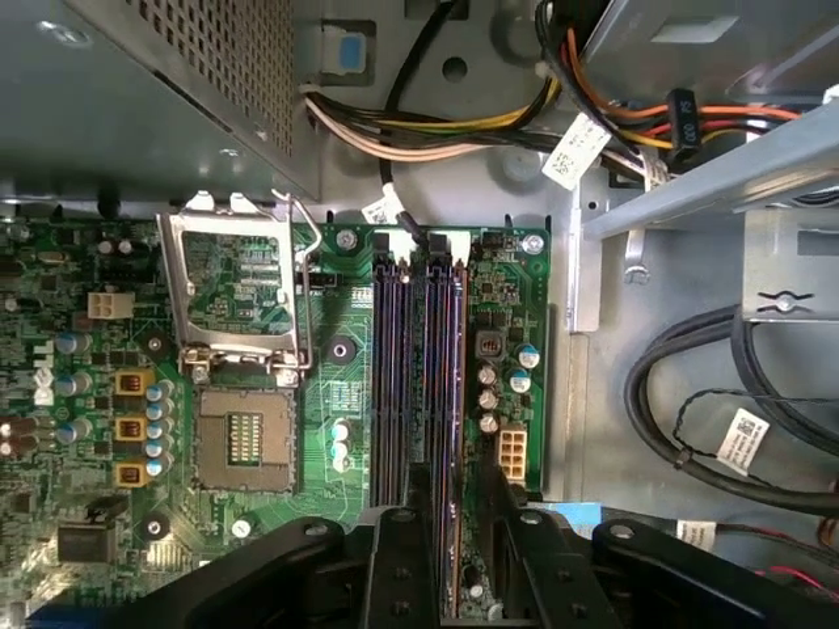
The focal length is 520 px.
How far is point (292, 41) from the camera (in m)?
0.172
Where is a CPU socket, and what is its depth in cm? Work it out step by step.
Pixel: (244, 438)
Opposite edges: (244, 489), (246, 391)
Apparent size = √((246 − 244)² + (489 − 391)²) = 98 px
Actual size ≈ 4.0 cm
Distance from the camera = focal length × actual size ÷ apparent size = 520 × 4.0 ÷ 98 = 21.2 cm
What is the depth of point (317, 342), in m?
0.205
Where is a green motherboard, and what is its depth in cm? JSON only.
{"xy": [79, 393], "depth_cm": 20.9}
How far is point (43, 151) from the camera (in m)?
0.140
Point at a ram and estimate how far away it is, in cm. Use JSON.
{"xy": [456, 379], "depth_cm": 19.0}
